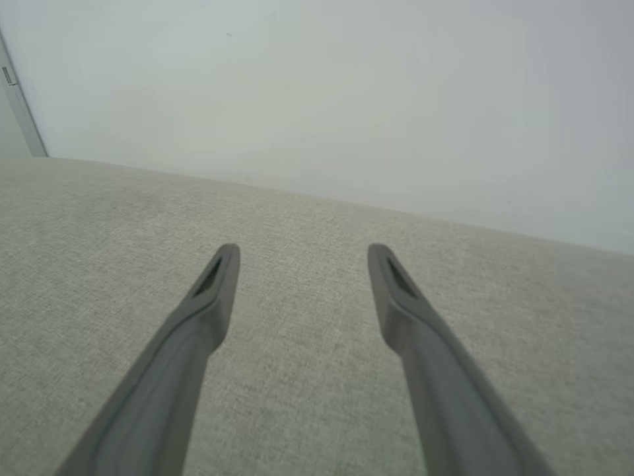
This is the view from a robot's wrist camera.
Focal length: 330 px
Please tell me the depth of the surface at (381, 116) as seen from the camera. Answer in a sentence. The distance between the lens and the surface at (381, 116) is 449 millimetres.
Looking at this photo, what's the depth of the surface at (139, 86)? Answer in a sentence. From the lens, the surface at (139, 86) is about 560 millimetres away.
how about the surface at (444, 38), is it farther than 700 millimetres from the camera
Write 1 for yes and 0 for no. 0
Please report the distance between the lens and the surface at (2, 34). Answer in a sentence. The distance from the camera to the surface at (2, 34) is 598 millimetres.
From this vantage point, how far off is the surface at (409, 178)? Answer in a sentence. The surface at (409, 178) appears at a camera distance of 477 millimetres.
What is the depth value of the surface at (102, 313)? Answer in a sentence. In this image, the depth of the surface at (102, 313) is roughly 180 millimetres.
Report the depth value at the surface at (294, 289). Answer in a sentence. The surface at (294, 289) is at a depth of 205 millimetres.
